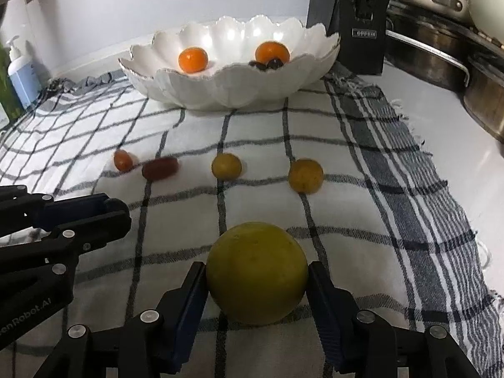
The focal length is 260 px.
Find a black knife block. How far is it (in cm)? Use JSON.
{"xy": [333, 1], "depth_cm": 27.3}
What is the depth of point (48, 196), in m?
0.127
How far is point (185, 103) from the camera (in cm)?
24.3
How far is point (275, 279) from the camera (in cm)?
9.4
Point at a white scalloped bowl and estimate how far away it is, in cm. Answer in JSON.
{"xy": [229, 83], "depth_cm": 20.7}
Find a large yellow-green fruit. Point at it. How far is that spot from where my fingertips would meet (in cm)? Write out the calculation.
Where the fingertips would meet: at (259, 268), depth ≈ 12.9 cm
Large yellow-green fruit: at (257, 265), depth ≈ 9.5 cm
Forward = object depth - fingertip depth = 9.5 - 12.9 = -3.4 cm
Right of the fingertips ≈ -0.1 cm
Down from the fingertips ≈ -1.1 cm
Straight-line distance = sqrt(forward^2 + right^2 + down^2) = sqrt((-3.4)^2 + (-0.1)^2 + (-1.1)^2) = 3.6 cm
